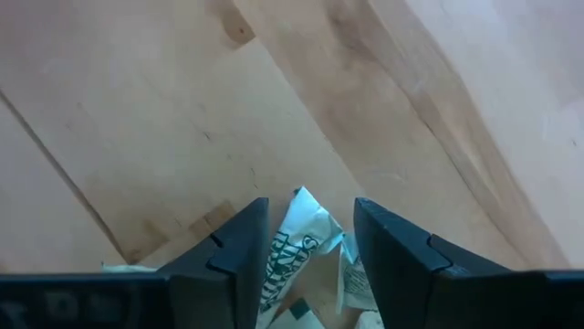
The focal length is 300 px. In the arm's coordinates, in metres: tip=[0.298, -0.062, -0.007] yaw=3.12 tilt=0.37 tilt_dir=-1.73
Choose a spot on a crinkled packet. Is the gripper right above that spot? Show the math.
Crinkled packet: pixel (356, 297)
Where the gripper would land: (318, 213)
Offset right in the image ≈ 0.015 m
Offset up in the image ≈ -0.033 m
Image right, in the arm's axes = (cos(yaw), sin(yaw)) = (cos(3.12), sin(3.12)) = (-1.000, 0.022)
Image up, in the arm's axes = (-sin(yaw), cos(yaw)) = (-0.022, -1.000)
Move = offset right × image right + offset up × image up = 0.015 × (-1.000, 0.022) + (-0.033) × (-0.022, -1.000) = (-0.014, 0.033) m
Goal = tip + move = (0.298, -0.062) + (-0.014, 0.033) = (0.284, -0.029) m
Distance to move = √((-0.014)² + 0.033²) = 0.036 m
Lined up (within 0.02 m)? 0.036 ≥ 0.02, so no
